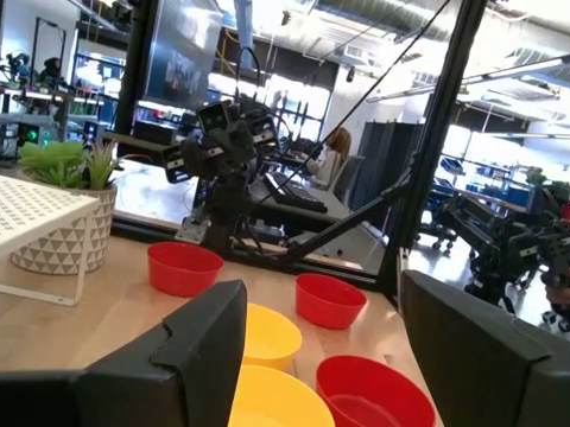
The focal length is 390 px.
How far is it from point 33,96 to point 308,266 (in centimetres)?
422.0

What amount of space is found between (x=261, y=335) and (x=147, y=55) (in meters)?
0.830

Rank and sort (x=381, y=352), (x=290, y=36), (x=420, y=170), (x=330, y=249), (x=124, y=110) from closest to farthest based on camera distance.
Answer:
(x=381, y=352) → (x=420, y=170) → (x=330, y=249) → (x=124, y=110) → (x=290, y=36)

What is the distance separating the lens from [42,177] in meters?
0.512

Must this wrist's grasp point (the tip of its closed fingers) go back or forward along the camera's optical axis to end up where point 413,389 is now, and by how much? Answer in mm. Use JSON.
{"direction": "forward", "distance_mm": 306}

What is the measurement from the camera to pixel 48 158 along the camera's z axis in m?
0.525

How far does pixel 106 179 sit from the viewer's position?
55.6 centimetres

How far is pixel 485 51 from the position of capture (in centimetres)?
385.9

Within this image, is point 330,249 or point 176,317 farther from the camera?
point 330,249

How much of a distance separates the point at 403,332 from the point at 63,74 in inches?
195.23

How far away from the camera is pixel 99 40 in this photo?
452.1 centimetres

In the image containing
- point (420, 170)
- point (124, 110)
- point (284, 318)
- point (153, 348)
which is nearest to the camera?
point (153, 348)

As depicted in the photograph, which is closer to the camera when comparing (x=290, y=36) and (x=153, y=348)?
(x=153, y=348)

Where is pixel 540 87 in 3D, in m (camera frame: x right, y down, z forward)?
(3.041, -1.502, 4.543)

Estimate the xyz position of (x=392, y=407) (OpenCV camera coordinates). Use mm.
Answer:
(119, 216, 422)

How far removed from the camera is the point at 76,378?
36 mm

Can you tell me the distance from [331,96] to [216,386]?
16.429ft

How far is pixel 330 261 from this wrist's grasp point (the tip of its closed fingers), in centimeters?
77.0

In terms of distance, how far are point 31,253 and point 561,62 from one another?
469.6 centimetres

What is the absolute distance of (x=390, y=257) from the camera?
809mm

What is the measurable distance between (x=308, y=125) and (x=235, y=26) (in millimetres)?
1408

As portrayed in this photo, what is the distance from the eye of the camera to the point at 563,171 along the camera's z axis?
4.514 m

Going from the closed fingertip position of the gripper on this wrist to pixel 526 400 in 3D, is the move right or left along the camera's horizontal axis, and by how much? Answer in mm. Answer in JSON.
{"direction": "right", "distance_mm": 27}

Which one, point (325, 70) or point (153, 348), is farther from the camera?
point (325, 70)

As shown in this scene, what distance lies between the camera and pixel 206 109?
59.5 centimetres

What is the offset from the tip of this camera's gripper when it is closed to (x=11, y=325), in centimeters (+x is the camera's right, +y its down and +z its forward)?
(-30.2, 9.9, 29.4)

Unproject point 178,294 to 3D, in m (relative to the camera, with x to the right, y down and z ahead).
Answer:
(-0.155, 0.119, 0.560)
